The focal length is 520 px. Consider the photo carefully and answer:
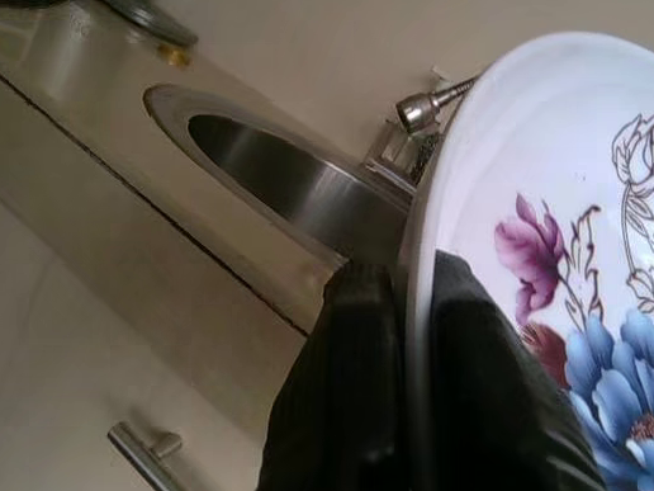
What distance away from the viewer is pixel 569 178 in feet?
0.459

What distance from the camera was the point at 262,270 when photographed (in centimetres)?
27.7

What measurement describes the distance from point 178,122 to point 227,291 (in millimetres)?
268

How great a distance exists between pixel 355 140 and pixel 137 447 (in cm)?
64.4

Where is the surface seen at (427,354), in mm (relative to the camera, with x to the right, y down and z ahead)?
(14, 15, 72)

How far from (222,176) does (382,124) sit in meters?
0.484

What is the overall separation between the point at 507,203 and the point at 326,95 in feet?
2.558

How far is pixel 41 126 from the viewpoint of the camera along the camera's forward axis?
33.6 cm

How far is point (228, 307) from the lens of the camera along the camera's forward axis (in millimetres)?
278

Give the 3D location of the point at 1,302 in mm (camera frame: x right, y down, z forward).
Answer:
(-234, 41, 381)

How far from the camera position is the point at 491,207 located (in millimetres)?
123

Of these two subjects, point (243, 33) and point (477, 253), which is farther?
point (243, 33)

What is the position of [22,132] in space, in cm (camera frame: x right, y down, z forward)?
(-19.9, -7.4, 34.3)

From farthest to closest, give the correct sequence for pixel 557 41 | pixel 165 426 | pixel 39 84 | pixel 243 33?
pixel 243 33
pixel 39 84
pixel 165 426
pixel 557 41

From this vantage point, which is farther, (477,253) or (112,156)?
(112,156)

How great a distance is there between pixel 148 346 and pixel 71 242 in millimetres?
85

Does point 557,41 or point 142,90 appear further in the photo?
point 142,90

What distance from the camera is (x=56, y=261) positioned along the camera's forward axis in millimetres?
342

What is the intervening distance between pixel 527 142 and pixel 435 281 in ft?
0.241

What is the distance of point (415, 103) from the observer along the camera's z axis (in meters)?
0.544

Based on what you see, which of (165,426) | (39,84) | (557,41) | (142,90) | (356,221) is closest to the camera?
(557,41)

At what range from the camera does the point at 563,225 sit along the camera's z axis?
0.135m

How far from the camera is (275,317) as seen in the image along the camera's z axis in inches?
10.45
